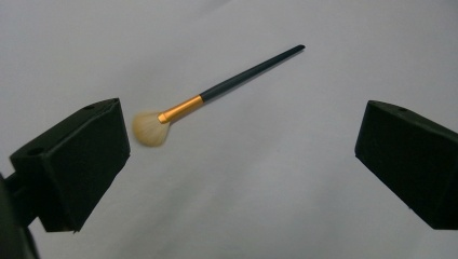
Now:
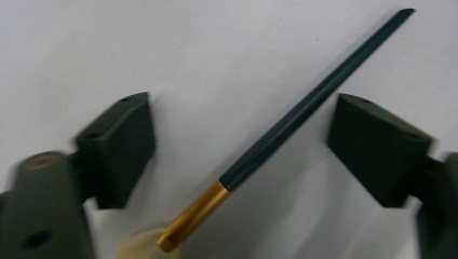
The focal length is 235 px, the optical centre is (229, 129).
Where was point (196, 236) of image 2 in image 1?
[180, 123]
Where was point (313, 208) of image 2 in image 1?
[247, 123]
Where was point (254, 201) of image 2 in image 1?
[215, 112]
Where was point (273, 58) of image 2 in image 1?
[238, 53]
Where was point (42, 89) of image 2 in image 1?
[123, 44]
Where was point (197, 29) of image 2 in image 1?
[204, 36]
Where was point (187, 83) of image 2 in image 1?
[194, 55]
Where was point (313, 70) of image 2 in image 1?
[256, 62]
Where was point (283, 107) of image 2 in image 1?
[239, 74]
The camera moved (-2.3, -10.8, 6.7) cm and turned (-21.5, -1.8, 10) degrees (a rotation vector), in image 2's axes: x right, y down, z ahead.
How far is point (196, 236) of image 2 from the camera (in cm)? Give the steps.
Same point in image 1: (180, 123)
Lens distortion: small
Without the rotation = (180, 123) rotated by (21.5, 1.8, -10) degrees = (176, 39)
Shift in y = 39 - 236 = -197 px
Pixels from centre = 39 - 129 = -90 px
Depth = (focal length * move down - pixels from centre * move ahead) / shift = (235 * (-10.8) - (-90) * 6.7) / (-197) = (-2538 - (-603)) / (-197) = -1935 / (-197) = 9.8 cm
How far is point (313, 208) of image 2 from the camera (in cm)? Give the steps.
Same point in image 1: (247, 123)
Lens distortion: small
Without the rotation = (247, 123) rotated by (21.5, 1.8, -10) degrees = (247, 26)
Shift in y = 26 - 208 = -182 px
Pixels from centre = 26 - 129 = -103 px
Depth = (focal length * move down - pixels from centre * move ahead) / shift = (235 * (-10.8) - (-103) * 6.7) / (-182) = (-2538 - (-690.1)) / (-182) = -1847.9 / (-182) = 10.2 cm
